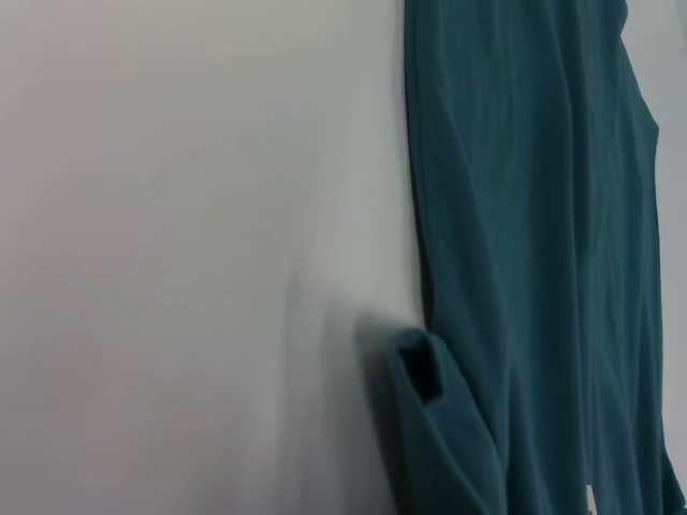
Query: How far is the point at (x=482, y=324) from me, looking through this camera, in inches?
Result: 8.8 inches.
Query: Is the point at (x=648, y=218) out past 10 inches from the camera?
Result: Yes.
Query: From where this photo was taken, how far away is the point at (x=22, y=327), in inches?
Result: 4.5 inches.
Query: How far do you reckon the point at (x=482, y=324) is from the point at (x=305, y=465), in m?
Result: 0.084 meters.
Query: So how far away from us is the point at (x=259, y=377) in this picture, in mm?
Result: 162 millimeters.
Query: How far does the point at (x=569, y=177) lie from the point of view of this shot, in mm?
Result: 351 millimeters.
